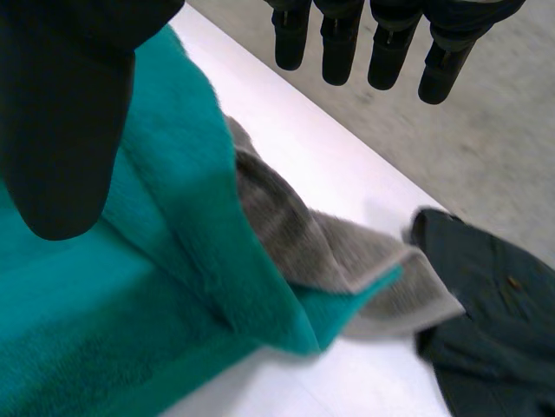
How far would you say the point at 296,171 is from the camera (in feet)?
1.41

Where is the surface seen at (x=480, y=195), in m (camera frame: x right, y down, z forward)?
(0.374, -0.018, 0.614)

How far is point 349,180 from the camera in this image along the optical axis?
19.61 inches

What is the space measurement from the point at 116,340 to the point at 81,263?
0.05 meters

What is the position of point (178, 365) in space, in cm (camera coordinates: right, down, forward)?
(-5.4, 8.9, 18.9)

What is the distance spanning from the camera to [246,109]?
1.603 feet

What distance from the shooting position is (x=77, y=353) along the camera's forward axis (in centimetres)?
17.2

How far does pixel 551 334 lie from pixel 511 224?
351mm

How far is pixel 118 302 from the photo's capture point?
7.69 inches

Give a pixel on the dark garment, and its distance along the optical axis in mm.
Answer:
[494,322], 317 mm

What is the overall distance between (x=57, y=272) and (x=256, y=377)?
133 mm

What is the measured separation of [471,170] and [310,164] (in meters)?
0.33

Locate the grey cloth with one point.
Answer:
(347, 252)

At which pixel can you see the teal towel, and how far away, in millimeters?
[131,304], 198 millimeters

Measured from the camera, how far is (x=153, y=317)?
199 millimetres

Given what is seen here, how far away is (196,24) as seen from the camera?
2.180 feet

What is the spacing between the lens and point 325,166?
48.9 cm

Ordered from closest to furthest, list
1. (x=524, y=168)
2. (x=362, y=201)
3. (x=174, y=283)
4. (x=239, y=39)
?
(x=174, y=283) < (x=362, y=201) < (x=524, y=168) < (x=239, y=39)

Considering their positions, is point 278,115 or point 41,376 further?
point 278,115

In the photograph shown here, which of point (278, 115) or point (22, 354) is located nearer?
point (22, 354)
